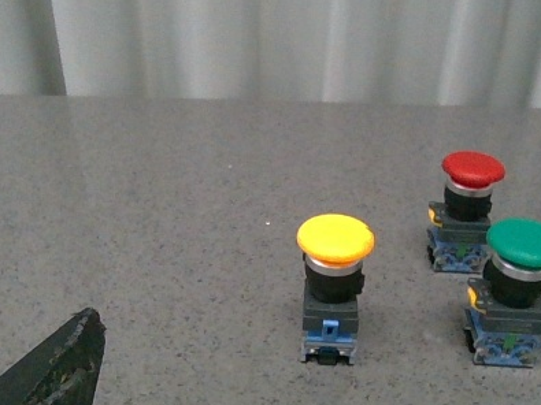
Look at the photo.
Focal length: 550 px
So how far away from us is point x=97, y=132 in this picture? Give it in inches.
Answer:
23.3 in
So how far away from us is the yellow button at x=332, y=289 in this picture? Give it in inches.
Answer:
10.8 in
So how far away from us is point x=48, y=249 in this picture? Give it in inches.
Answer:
15.5 in
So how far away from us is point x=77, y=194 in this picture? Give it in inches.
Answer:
18.3 in
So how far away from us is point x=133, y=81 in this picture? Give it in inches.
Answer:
27.4 in
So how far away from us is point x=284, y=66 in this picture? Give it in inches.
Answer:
26.8 in
